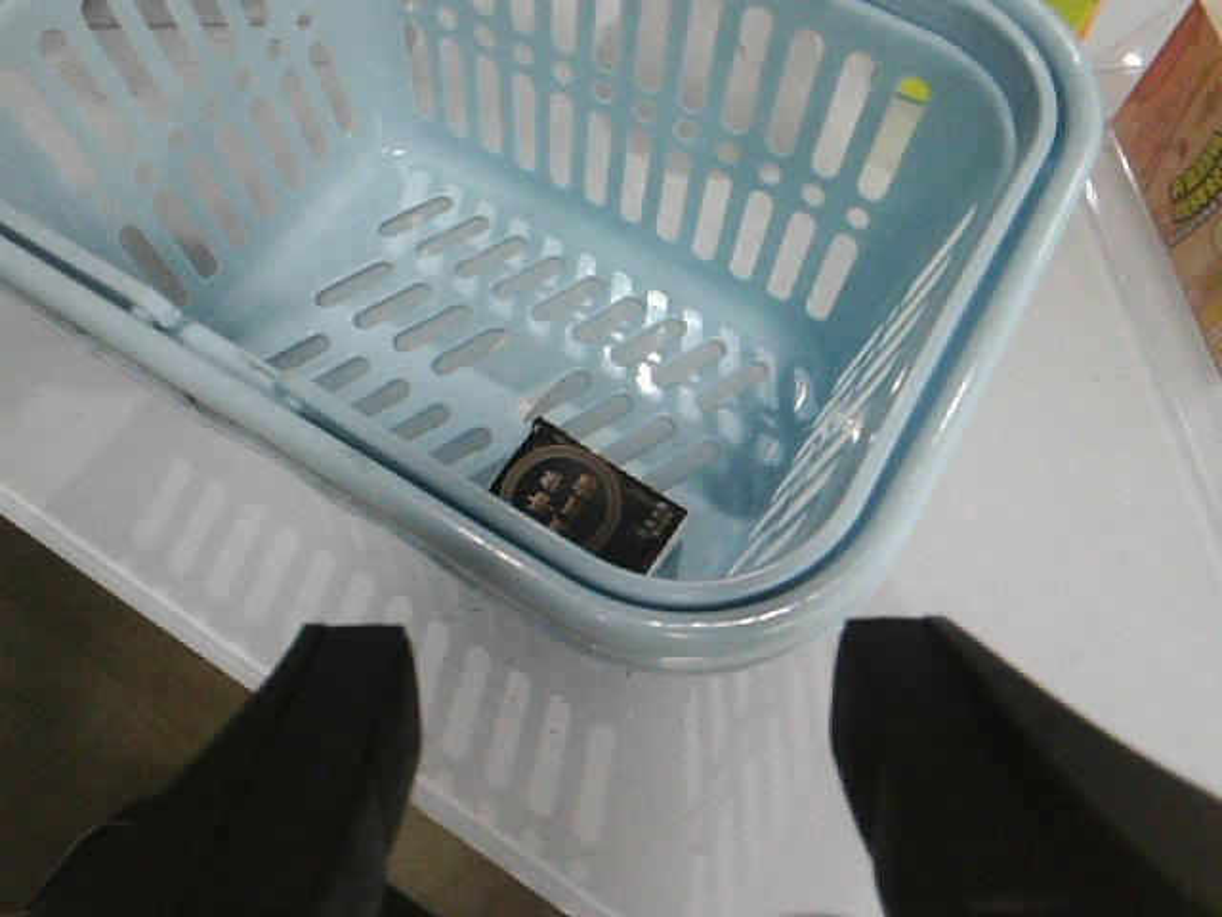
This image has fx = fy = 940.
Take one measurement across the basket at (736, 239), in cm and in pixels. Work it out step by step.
Physical size ≈ 21.9 cm
Edges: (86, 334), (1007, 334)
Apparent size = 1007 − 86 = 921 px
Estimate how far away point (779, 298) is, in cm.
41.6
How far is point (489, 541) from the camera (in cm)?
20.3
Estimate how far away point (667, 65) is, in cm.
35.2
